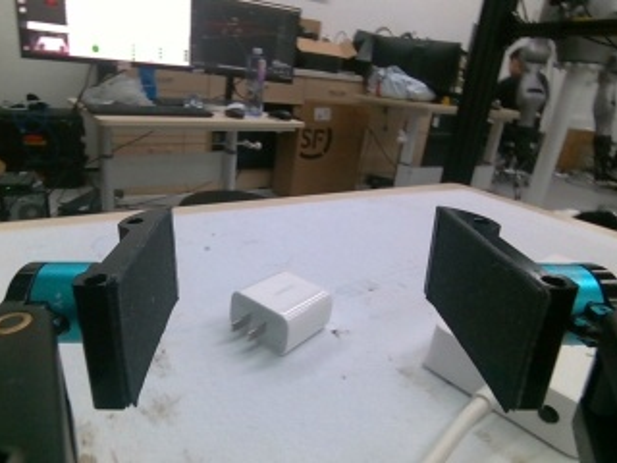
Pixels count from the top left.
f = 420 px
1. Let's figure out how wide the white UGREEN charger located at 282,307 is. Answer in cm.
5.7
